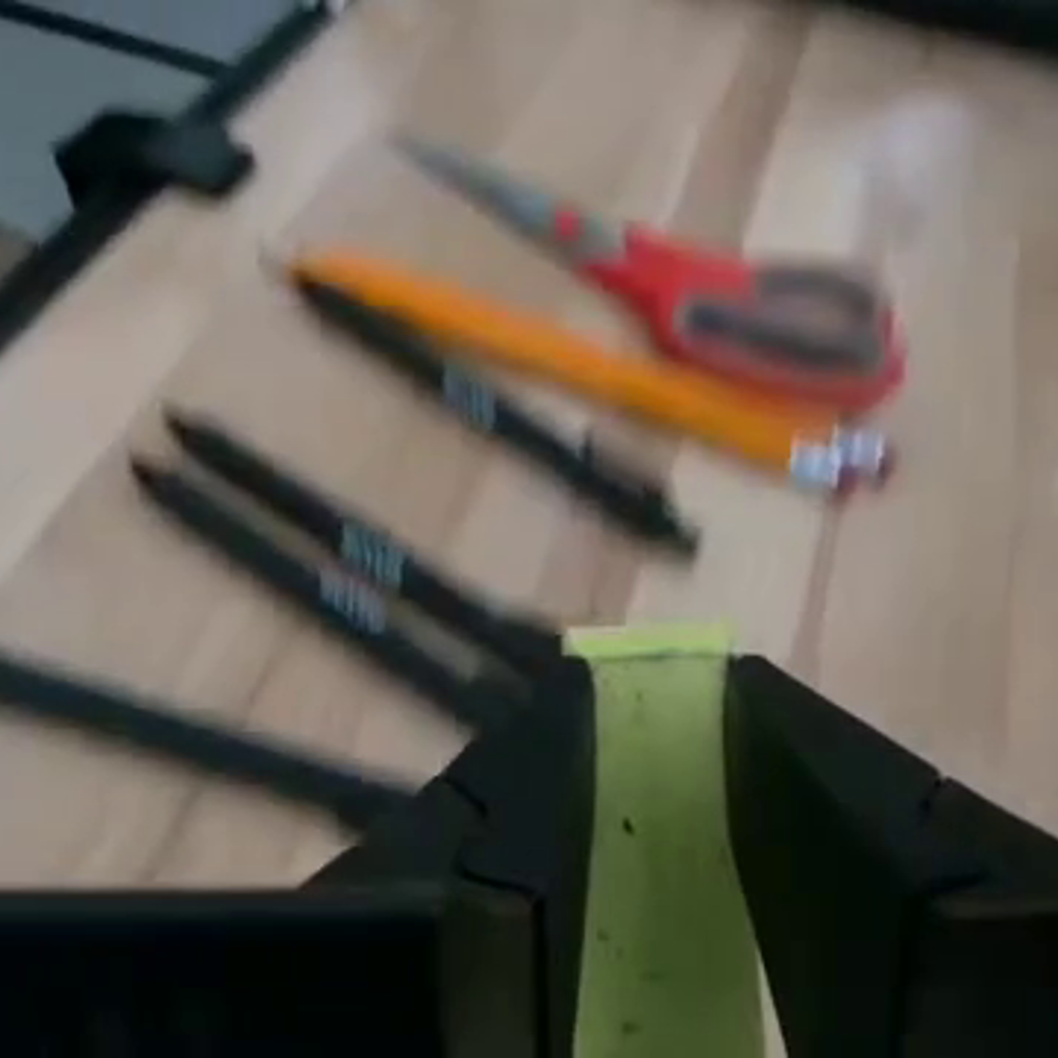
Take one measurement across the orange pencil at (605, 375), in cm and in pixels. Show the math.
True size: about 18.0 cm
Endpoints: (291, 265), (879, 472)
Size in pixels = sqrt((879 - 291)^2 + (472 - 265)^2) = 623 px
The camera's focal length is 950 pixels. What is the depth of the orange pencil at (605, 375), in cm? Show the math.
Depth = focal length * true size / size in pixels = 950 * 18.0 / 623 = 27.4 cm
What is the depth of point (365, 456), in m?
0.248
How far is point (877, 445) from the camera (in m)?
0.267
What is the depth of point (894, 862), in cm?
6.1
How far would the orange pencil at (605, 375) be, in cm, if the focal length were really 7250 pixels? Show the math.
Depth = focal length * true size / size in pixels = 7250 * 18.0 / 623 = 209.5 cm
